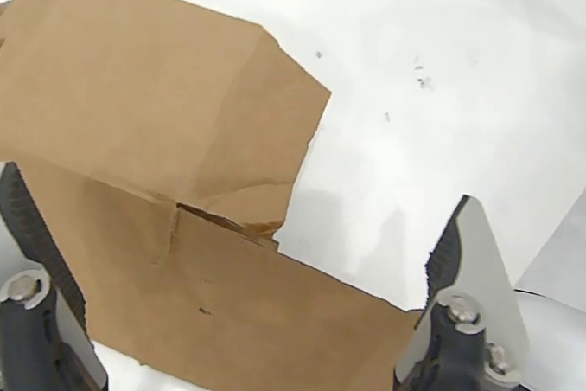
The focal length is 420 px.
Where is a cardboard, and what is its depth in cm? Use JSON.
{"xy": [110, 76], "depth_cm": 15.3}
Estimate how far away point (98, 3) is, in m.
0.16
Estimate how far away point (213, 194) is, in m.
0.14
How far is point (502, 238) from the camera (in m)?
0.19
